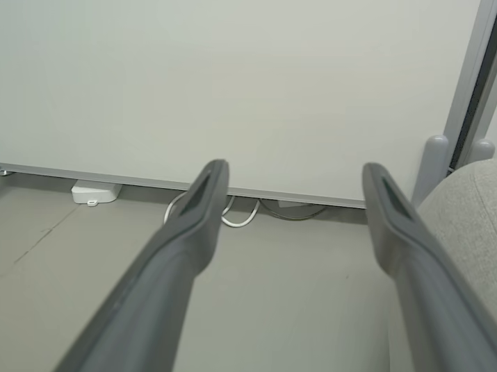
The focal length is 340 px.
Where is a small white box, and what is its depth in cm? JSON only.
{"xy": [92, 192], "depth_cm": 77.3}
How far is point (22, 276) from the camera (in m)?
0.596
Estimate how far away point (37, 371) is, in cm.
46.0
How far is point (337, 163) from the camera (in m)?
0.670
